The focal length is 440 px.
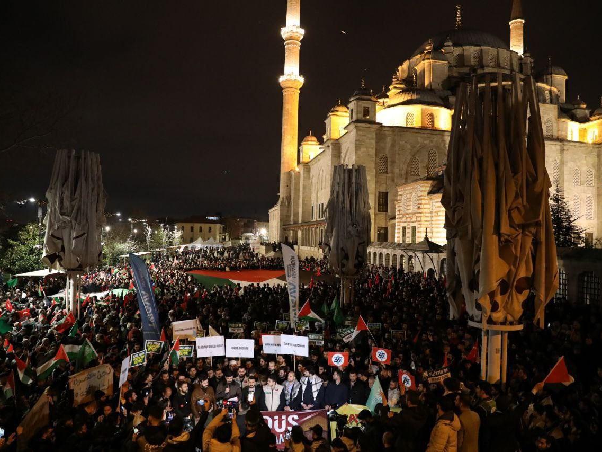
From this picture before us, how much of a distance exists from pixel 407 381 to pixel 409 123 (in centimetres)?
3958

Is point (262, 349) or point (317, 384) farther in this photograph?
point (262, 349)

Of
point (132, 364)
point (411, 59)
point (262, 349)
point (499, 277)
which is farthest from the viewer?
point (411, 59)

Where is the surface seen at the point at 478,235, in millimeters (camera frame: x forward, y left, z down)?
(5846, -2369, 127)

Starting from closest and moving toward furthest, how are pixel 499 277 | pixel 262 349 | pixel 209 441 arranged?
pixel 209 441
pixel 499 277
pixel 262 349

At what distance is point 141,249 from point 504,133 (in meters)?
59.2

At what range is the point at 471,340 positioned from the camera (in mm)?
8634

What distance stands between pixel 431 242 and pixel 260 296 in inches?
442

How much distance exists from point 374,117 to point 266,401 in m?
36.9

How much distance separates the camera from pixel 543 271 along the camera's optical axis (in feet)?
19.2

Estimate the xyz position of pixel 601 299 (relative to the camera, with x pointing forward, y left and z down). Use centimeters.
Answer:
(1272, -879, 215)

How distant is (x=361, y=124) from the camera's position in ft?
131

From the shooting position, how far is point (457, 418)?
4448 mm

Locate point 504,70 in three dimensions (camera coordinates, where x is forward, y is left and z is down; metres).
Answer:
(48.97, -22.83, -17.37)

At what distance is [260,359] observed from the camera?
786cm

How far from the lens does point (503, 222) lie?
18.9 ft

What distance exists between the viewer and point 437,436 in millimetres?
4378

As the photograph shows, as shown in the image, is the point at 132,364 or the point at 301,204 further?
the point at 301,204

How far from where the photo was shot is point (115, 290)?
57.6ft

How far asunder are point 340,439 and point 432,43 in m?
53.8

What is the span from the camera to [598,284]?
43.0 feet

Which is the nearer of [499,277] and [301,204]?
[499,277]

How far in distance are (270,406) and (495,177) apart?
4737 millimetres
